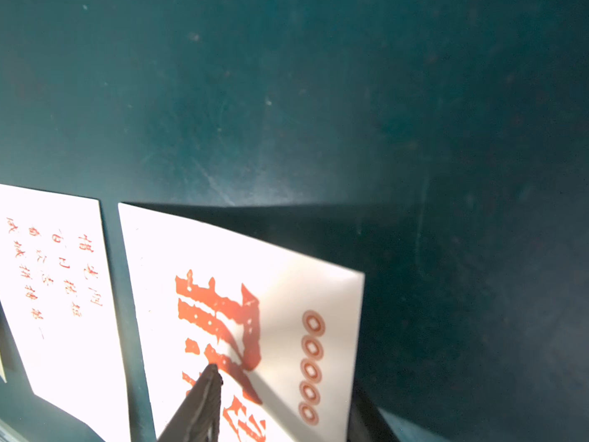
Q: Guess how far the point at x=469, y=371 is from the lens. Give it in mm.
A: 84 mm
Q: Guess how far the point at x=444, y=141 is from the lens. Give it in mm.
A: 72 mm
Q: Guess how far the point at x=350, y=233 is from the lens. Give it in mm.
A: 84 mm
Q: Guess how far the point at x=109, y=272 is from the lens. Give it in mm.
A: 120 mm
Q: Guess how far the point at x=557, y=95 is from the lens. Give it in mm.
A: 65 mm
Q: Guess how far the point at x=401, y=97 is from the lens. Give it in mm.
A: 72 mm
Q: the camera and the point at x=72, y=221 more than 70 mm apart? Answer yes or no.
A: yes
